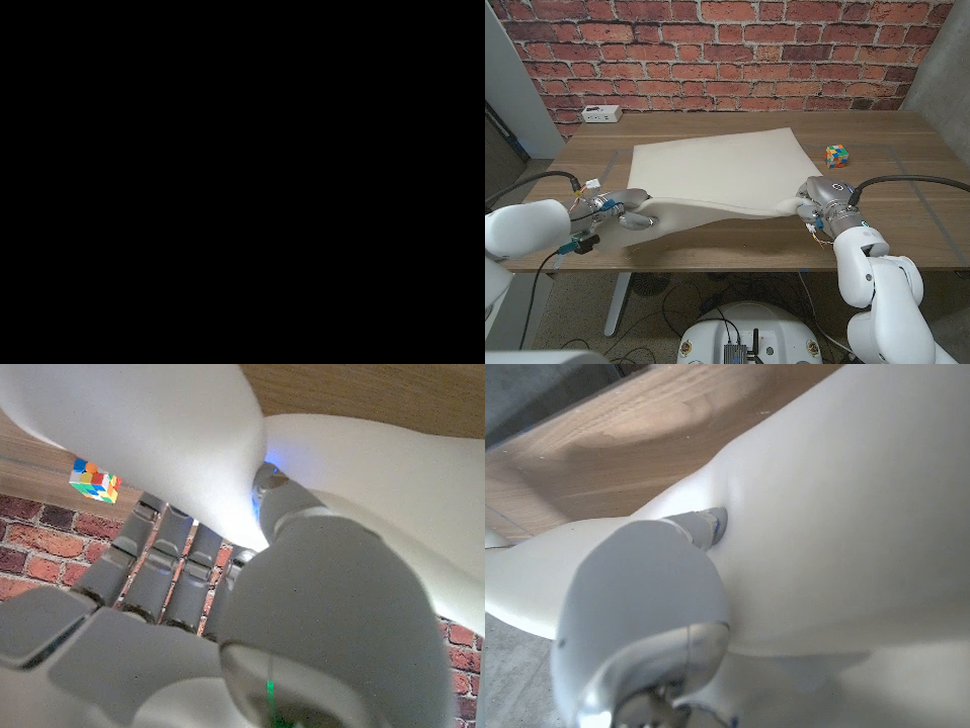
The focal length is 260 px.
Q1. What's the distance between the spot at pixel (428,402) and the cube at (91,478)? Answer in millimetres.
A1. 401 mm

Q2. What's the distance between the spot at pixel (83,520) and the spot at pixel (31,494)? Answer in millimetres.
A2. 138 mm

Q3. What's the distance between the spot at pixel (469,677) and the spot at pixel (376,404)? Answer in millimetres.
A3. 1049 mm

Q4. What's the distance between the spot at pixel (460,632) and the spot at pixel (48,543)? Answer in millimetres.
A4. 1311 mm

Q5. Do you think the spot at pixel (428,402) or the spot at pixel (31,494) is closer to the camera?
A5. the spot at pixel (428,402)

